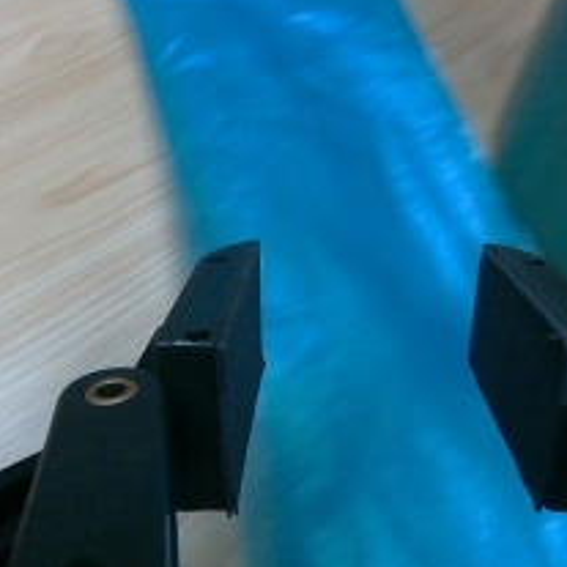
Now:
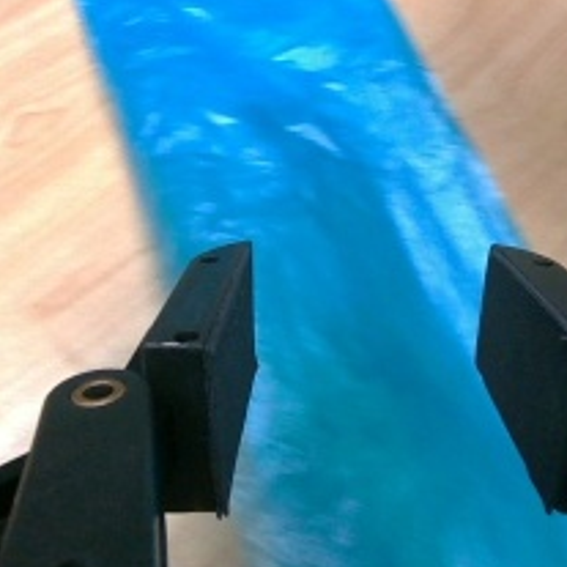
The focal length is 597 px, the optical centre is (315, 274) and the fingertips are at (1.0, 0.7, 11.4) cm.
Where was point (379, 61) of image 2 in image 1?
[381, 33]
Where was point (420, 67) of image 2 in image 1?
[417, 41]
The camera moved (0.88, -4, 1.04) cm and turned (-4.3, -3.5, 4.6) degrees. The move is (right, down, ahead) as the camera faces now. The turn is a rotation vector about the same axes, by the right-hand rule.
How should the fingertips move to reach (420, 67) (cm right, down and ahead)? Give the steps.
Match in image 1: (417, 41)
Lens distortion: small
Without the rotation = (417, 41) rotated by (4.3, 3.5, -4.6) degrees = (437, -25)
Shift in y = -25 - 67 = -92 px
Pixels from centre = -25 - 274 = -299 px
Depth = (focal length · move down - pixels from centre · move ahead) / shift = (597 · (-4) - (-299) · 1.04) / (-92) = (-2388 - (-310.96)) / (-92) = -2077.04 / (-92) = 22.6 cm
Right of the camera = (x - centre x) · depth / focal length = (420 - 315) · 22.6 / 597 = 4.0 cm
Down from the camera = (y - centre y) · depth / focal length = (67 - 274) · 22.6 / 597 = -7.8 cm
From the fingertips = (right, down, depth) - fingertips = (4.0, -7.8, 22.6) - (1.0, 0.7, 11.4) = (3.0, -8.5, 11.2) cm
Between the fingers? no
